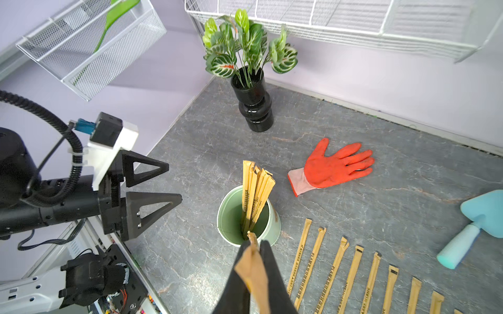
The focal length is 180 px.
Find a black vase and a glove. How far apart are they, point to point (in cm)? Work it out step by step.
Black vase: pixel (254, 98), depth ≈ 47.6 cm
Glove: pixel (325, 171), depth ≈ 47.3 cm
Difference in the image plane ≈ 26.5 cm
Depth difference = 47.6 - 47.3 = 0.3 cm
Distance = √(difference in the image plane² + depth difference²) = √(26.5² + 0.3²) = 26.5 cm
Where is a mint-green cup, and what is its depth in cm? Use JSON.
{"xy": [266, 230], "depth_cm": 31.6}
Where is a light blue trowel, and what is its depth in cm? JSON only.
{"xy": [454, 251], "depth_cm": 33.1}
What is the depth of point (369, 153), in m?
0.462
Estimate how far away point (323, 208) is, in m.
0.444
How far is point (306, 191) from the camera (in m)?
0.469
